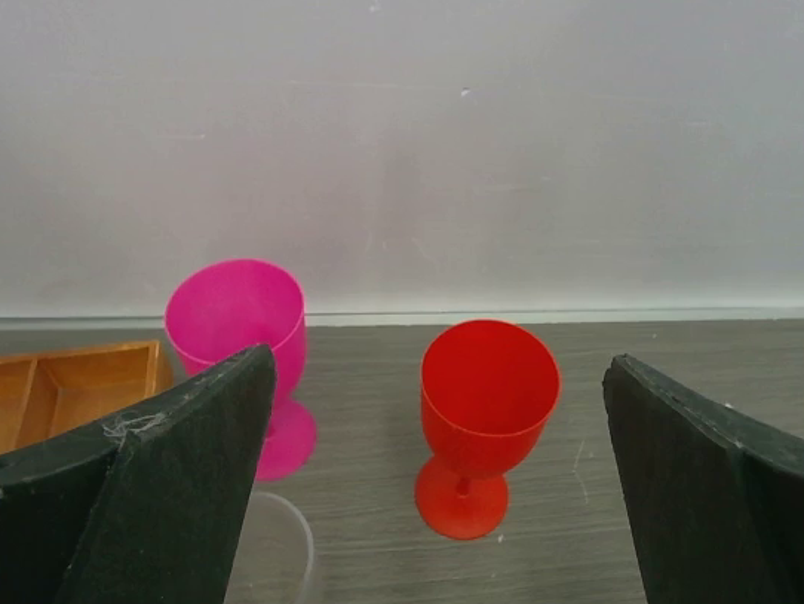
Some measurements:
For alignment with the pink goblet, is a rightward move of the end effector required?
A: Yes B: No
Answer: B
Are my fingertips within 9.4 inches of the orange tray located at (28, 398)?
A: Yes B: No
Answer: B
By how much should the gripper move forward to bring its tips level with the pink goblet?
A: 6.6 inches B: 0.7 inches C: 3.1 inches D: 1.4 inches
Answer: A
